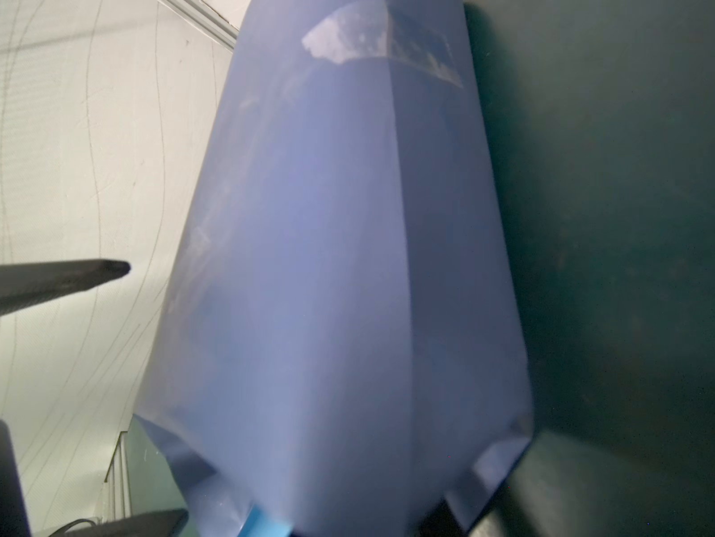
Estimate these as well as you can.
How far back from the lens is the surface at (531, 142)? 10.6 centimetres
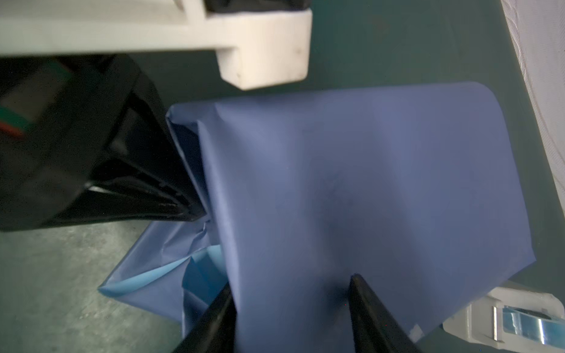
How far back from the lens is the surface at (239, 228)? 8.2 centimetres
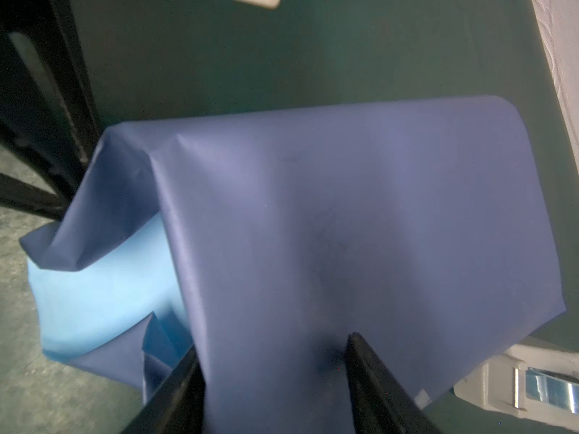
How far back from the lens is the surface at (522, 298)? 15.6 centimetres
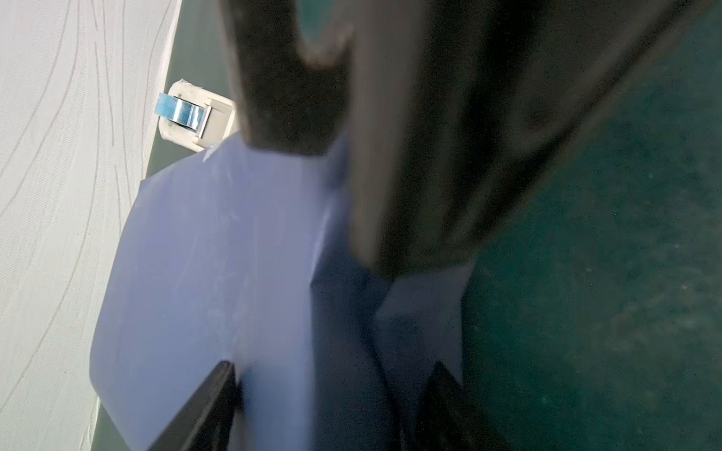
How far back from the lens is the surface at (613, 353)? 10.6 centimetres
